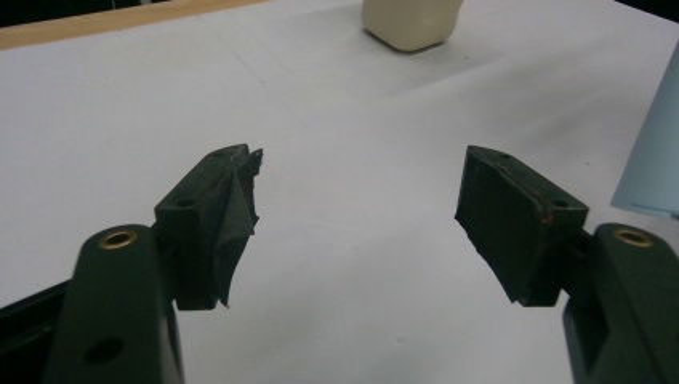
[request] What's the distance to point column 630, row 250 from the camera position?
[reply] Approx. 66 millimetres
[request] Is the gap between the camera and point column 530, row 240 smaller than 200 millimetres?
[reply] Yes
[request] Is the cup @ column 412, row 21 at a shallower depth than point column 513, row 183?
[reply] No
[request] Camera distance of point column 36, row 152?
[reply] Approx. 231 millimetres
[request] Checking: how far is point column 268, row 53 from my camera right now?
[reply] Approx. 336 millimetres
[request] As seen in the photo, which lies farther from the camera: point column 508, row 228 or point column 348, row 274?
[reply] Point column 348, row 274
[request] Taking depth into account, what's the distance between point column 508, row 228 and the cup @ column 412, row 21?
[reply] Approx. 291 millimetres
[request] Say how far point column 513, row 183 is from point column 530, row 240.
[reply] Approx. 14 millimetres
